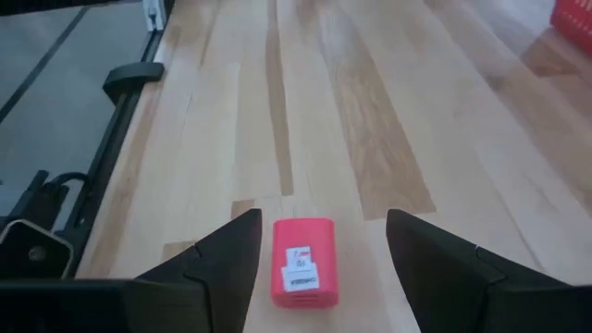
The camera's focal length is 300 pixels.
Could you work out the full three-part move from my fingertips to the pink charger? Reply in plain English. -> To get to the pink charger: 6 mm left, 43 mm down and 15 mm forward.
